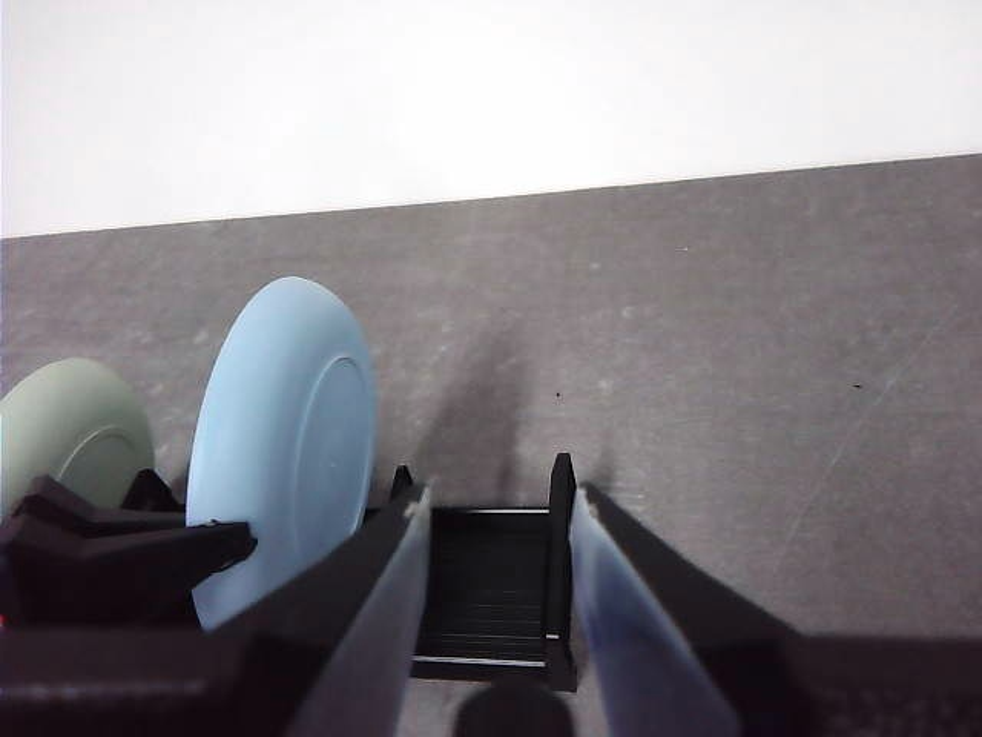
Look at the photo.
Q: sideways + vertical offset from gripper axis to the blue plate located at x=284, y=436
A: 103 millimeters to the left; 76 millimeters down.
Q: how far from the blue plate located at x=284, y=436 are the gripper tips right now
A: Roughly 227 millimeters.
